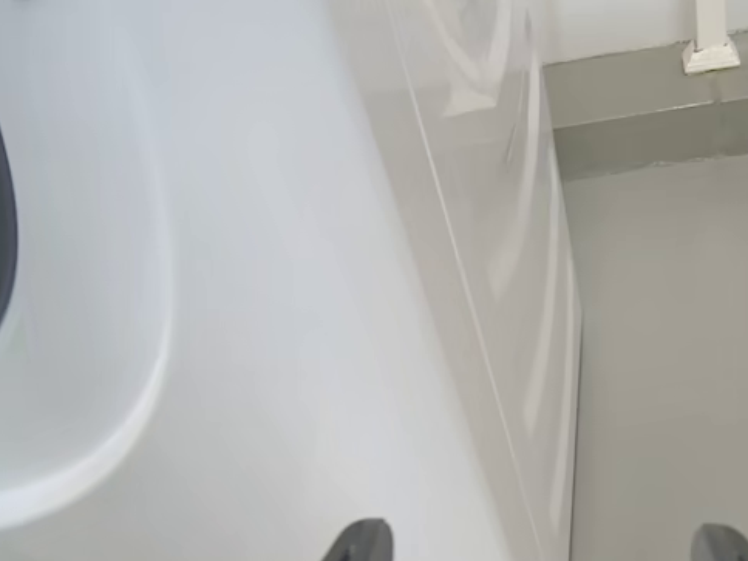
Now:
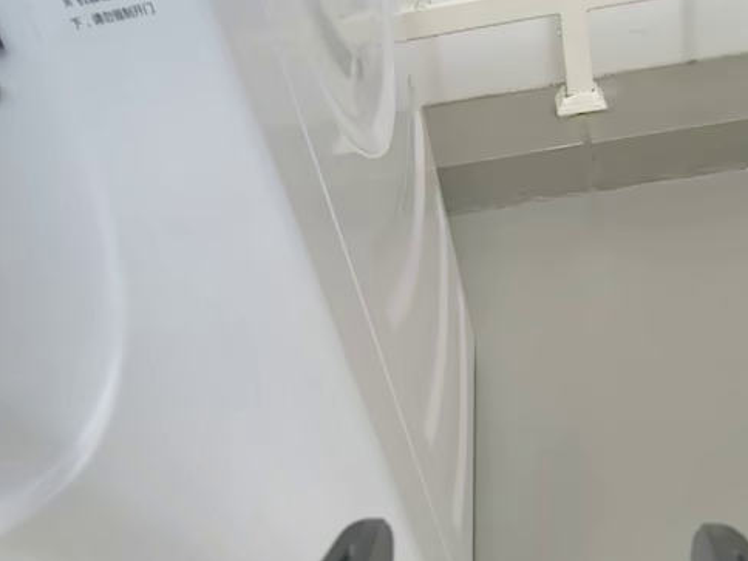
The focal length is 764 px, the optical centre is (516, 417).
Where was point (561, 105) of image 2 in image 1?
[690, 61]
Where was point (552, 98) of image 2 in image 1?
[680, 54]
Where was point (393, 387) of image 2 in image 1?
[490, 364]
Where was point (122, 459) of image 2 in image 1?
[179, 435]
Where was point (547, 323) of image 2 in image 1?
[662, 301]
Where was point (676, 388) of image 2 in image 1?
out of view
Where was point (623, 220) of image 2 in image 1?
out of view
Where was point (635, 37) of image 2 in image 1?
out of view
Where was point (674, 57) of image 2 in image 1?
out of view
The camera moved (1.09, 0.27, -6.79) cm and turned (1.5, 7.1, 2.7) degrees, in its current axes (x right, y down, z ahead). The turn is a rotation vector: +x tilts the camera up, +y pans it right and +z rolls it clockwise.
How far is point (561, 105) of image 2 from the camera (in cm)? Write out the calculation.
Match in image 1: (690, 61)
Lens distortion: small
With the camera's turn undone = (690, 61) rotated by (-1.5, -7.1, -2.7) degrees = (575, 86)
Shift in y = 86 - 105 = -19 px
Pixels from centre = 86 - 417 = -331 px
Depth = (focal length × move down - pixels from centre × move ahead) / shift = (764 × 0.27 - (-331) × (-6.79)) / (-19) = (206.28 - 2247.49) / (-19) = -2041.21 / (-19) = 107.4 cm
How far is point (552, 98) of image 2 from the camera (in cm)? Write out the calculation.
Match in image 1: (680, 54)
Lens distortion: small
With the camera's turn undone = (680, 54) rotated by (-1.5, -7.1, -2.7) degrees = (566, 79)
Shift in y = 79 - 98 = -19 px
Pixels from centre = 79 - 417 = -338 px
Depth = (focal length × move down - pixels from centre × move ahead) / shift = (764 × 0.27 - (-338) × (-6.79)) / (-19) = (206.28 - 2295.02) / (-19) = -2088.74 / (-19) = 109.9 cm
